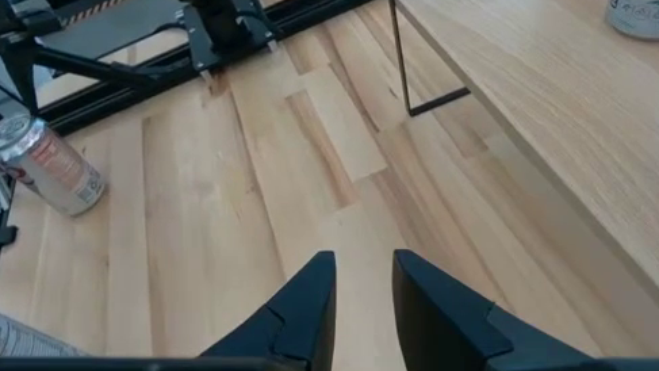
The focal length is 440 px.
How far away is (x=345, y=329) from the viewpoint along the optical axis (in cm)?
36.5

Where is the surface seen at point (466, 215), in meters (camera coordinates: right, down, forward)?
(0.124, 0.028, 0.401)

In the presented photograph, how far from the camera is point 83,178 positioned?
0.521m

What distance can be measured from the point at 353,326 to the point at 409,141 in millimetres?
207

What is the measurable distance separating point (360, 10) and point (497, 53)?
1.291ft

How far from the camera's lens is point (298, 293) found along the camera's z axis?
80 mm

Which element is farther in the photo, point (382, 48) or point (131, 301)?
point (382, 48)

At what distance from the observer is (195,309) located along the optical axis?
41.4cm

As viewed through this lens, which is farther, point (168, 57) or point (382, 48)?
point (168, 57)

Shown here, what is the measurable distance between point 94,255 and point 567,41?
49.9 centimetres

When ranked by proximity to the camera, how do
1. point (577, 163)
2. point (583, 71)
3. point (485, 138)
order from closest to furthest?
point (577, 163) < point (583, 71) < point (485, 138)

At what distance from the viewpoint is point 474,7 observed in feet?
1.118

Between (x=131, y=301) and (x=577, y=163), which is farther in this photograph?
(x=131, y=301)

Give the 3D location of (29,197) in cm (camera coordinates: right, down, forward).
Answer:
(-40.7, 1.6, 58.9)

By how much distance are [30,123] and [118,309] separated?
221 mm

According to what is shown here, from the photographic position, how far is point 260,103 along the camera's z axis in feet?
1.899

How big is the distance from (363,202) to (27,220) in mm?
440

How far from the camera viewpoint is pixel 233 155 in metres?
0.533

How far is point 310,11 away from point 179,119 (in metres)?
0.252

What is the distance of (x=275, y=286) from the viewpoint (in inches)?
16.05

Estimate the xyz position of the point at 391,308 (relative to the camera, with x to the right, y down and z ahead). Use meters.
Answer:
(0.052, 0.102, 0.366)

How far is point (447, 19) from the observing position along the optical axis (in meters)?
0.340

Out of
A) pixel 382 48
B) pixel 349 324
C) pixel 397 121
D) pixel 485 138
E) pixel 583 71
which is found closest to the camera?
pixel 583 71
